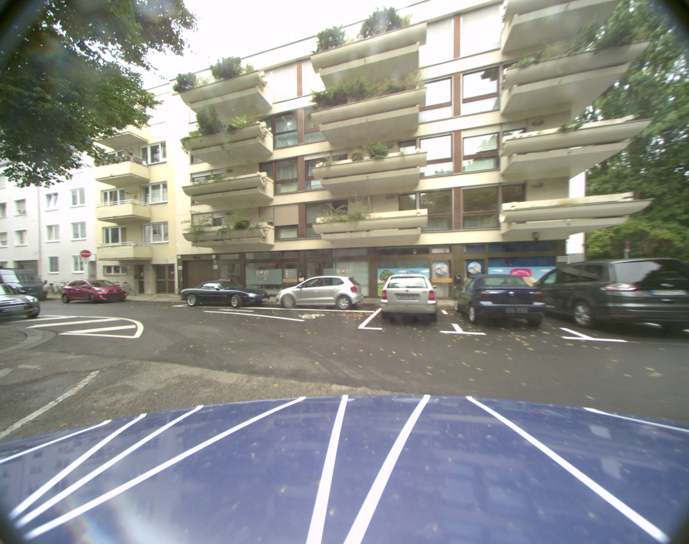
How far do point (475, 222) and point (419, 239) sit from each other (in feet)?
9.25

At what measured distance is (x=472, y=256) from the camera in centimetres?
1163

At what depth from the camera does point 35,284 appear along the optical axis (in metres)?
17.3

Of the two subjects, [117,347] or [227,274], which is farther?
[227,274]

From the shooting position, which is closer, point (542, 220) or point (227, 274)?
point (542, 220)

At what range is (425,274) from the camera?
40.3ft

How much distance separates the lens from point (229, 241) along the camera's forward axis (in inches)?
546

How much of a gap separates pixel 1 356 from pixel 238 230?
8618mm

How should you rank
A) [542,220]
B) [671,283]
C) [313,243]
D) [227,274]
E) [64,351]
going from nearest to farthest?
[671,283], [64,351], [542,220], [313,243], [227,274]

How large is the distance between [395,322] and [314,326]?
2567 mm

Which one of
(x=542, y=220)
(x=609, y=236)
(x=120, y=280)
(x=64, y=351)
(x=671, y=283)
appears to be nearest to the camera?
(x=671, y=283)

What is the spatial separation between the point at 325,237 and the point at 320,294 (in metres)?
3.34

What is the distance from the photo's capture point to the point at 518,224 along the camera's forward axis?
32.0 ft

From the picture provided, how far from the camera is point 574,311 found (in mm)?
6424

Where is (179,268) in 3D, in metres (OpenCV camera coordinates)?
(-11.60, -0.39, 16.85)

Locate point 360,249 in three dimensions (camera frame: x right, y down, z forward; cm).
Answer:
(82, -137, 1318)

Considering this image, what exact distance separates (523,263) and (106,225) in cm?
2793

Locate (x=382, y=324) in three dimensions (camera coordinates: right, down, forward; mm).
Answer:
(1055, 1451, 7060)

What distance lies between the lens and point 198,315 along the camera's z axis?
9.64 m

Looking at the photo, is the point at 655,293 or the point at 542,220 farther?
the point at 542,220

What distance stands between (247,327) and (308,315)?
277 cm

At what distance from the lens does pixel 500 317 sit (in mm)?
6030

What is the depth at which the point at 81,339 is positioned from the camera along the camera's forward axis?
258 inches
